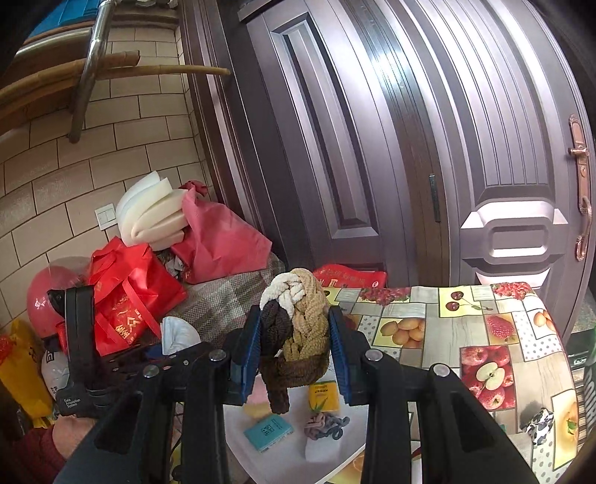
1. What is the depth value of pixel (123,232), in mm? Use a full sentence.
From the lens, pixel (123,232) is about 558 mm away.
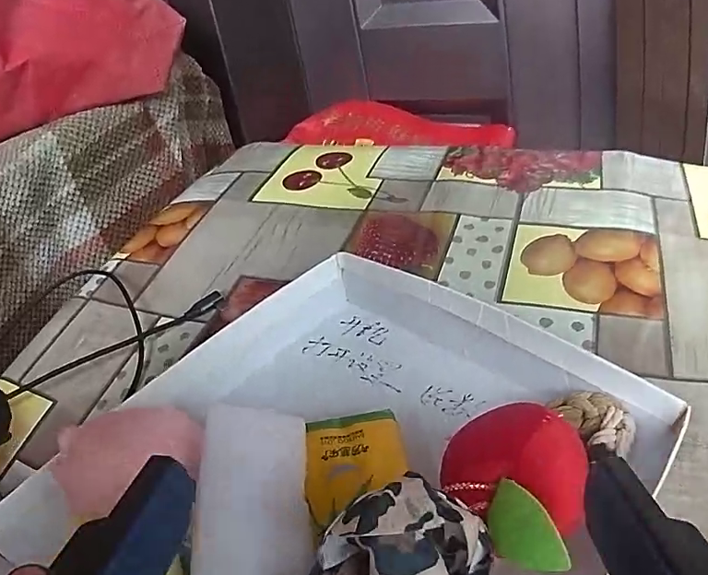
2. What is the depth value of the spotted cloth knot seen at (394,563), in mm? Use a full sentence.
From the lens, the spotted cloth knot seen at (394,563) is about 182 mm away.
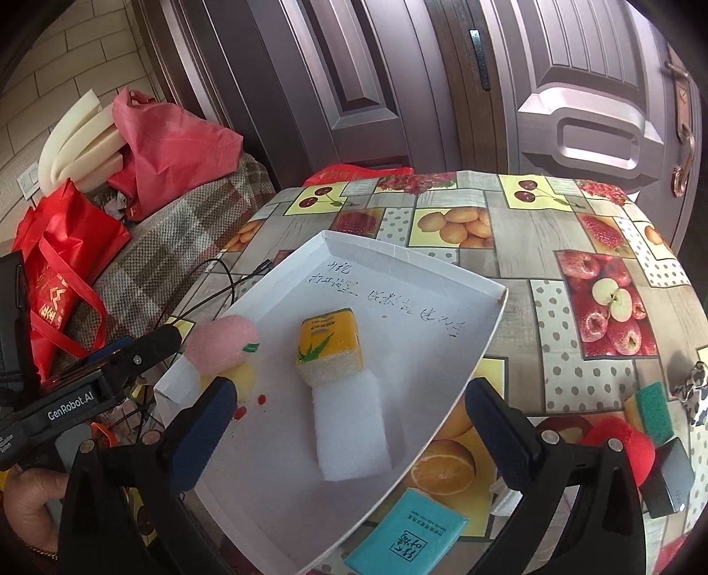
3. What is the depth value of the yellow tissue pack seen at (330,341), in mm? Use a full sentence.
From the lens, the yellow tissue pack seen at (330,341) is about 230 mm away.
